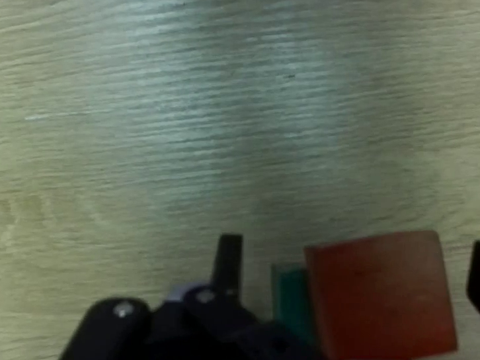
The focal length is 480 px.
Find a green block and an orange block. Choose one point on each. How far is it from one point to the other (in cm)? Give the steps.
Green block: at (295, 299), depth ≈ 19.6 cm
Orange block: at (379, 296), depth ≈ 18.3 cm
Difference across the image ≈ 3.1 cm
Depth difference = 19.6 - 18.3 = 1.3 cm
Distance = sqrt(difference across the image^2 + depth difference^2) = sqrt(3.1^2 + 1.3^2) = 3.4 cm
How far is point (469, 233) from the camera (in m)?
0.245
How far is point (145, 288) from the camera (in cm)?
23.3
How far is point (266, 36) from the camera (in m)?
0.252
